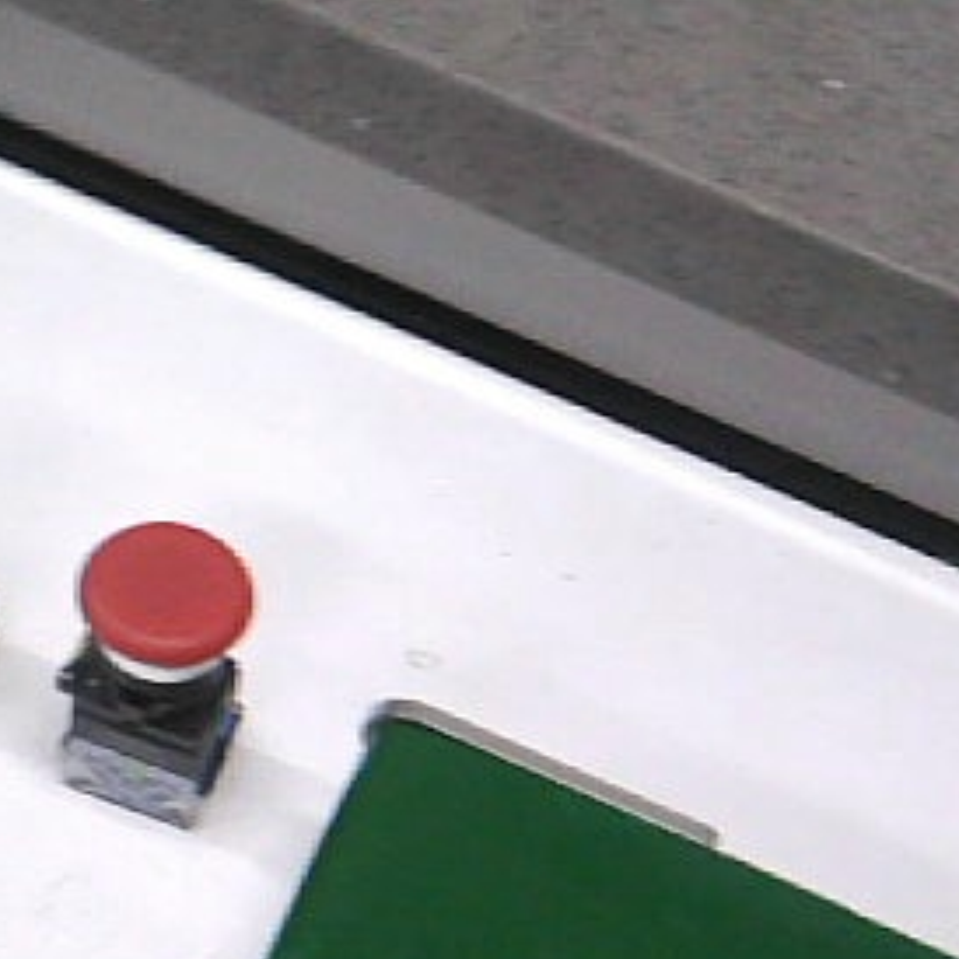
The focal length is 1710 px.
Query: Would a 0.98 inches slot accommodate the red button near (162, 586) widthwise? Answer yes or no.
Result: no
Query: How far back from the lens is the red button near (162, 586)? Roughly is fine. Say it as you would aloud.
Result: fifteen inches
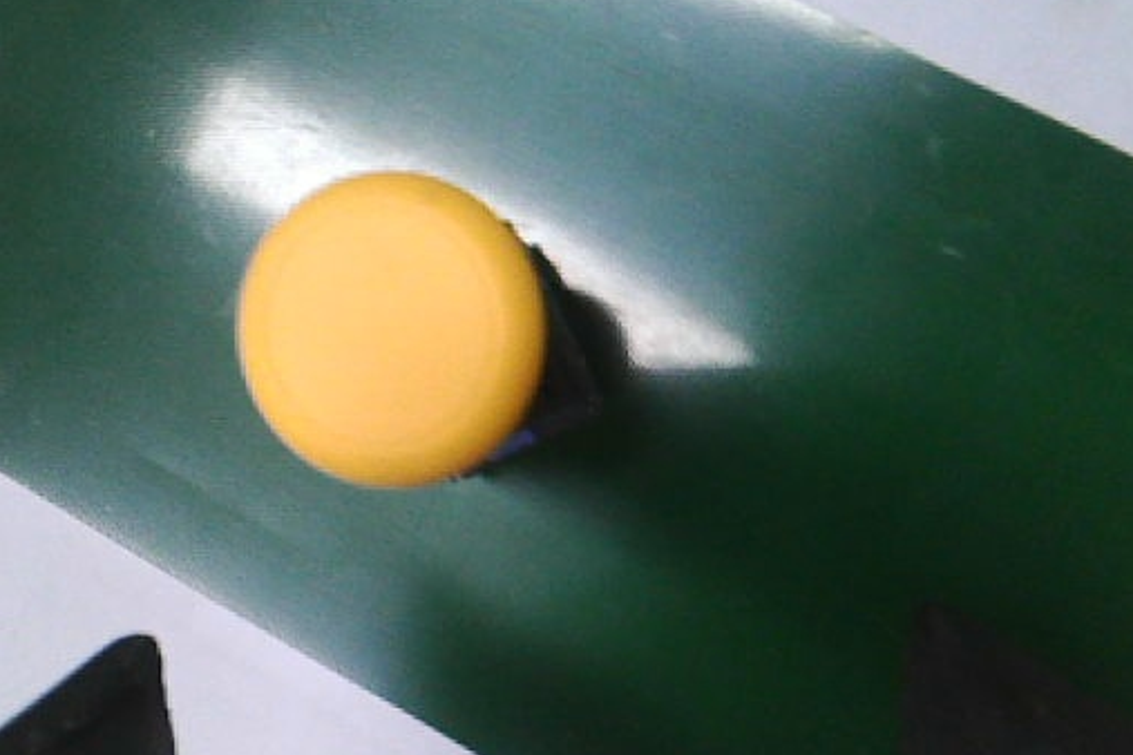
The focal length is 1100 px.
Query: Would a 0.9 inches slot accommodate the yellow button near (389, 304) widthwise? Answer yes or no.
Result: no
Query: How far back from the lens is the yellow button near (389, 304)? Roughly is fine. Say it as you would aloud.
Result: five inches
